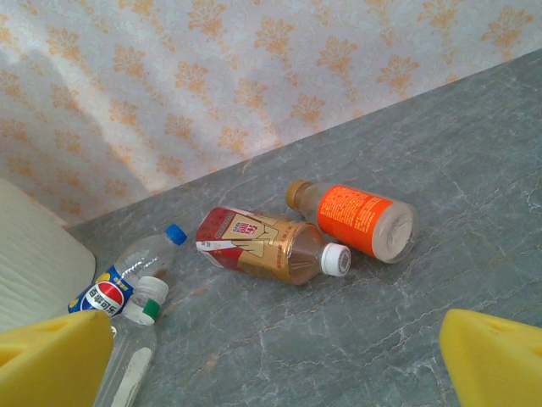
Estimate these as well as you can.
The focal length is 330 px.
Prompt: what side of the gripper is the orange-label bottle located at <360, 220> on, horizontally speaking, in this image?
Response: right

Prompt: To place the blue-label bottle located at <118, 284> at the horizontal centre of the image, should we move it left or right?
Response: right

Prompt: Looking at this image, is the red-label bottle located at <258, 246> placed to the right or the left of the blue-label bottle located at <118, 284>?
Response: right

Prompt: For reaching the orange-label bottle located at <360, 220>, does the blue-label bottle located at <118, 284> go up or down in the picture?
Response: up

